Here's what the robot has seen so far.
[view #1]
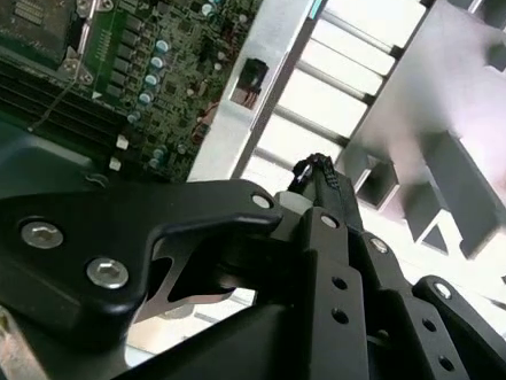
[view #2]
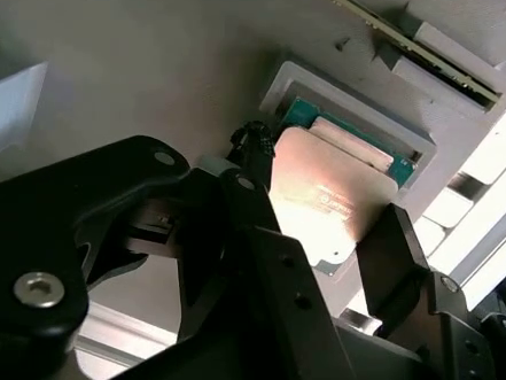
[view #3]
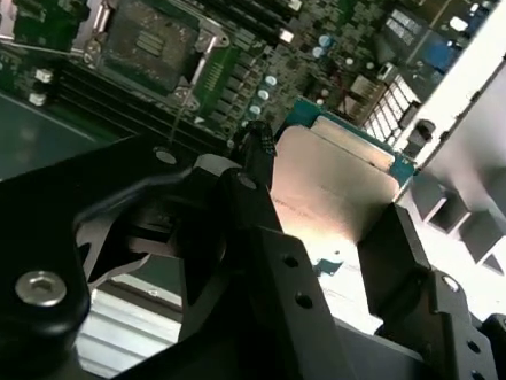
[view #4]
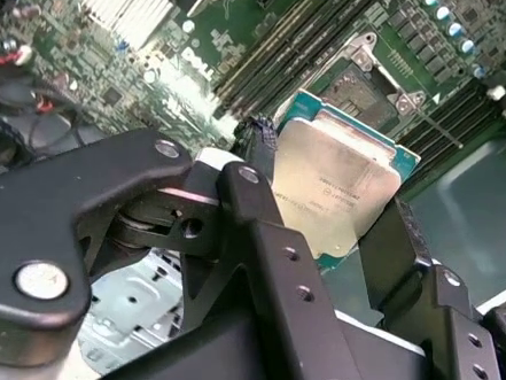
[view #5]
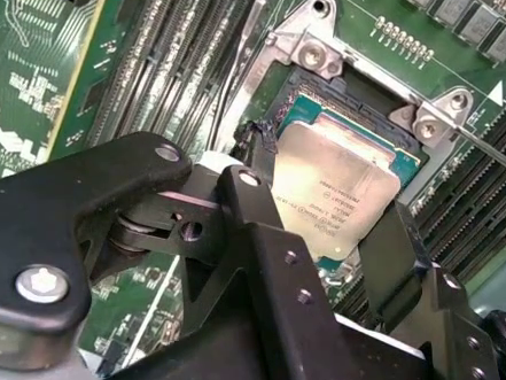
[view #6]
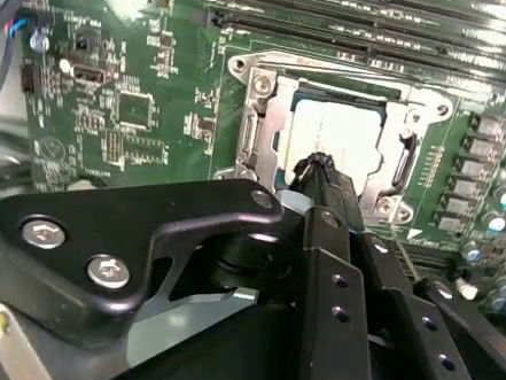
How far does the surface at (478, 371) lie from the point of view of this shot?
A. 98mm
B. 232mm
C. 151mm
A.
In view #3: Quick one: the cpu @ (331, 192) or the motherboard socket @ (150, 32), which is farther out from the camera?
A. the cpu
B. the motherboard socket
B.
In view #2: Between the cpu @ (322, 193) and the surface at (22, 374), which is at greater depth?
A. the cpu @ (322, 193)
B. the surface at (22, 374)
A.
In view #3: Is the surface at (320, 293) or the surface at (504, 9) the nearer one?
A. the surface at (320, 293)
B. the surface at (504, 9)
A.
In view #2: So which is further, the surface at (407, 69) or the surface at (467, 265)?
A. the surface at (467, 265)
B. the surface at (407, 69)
A.
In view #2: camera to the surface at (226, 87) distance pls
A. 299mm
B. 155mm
B.
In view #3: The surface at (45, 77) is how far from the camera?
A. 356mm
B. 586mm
A.
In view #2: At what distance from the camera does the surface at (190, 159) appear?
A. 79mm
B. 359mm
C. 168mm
C.
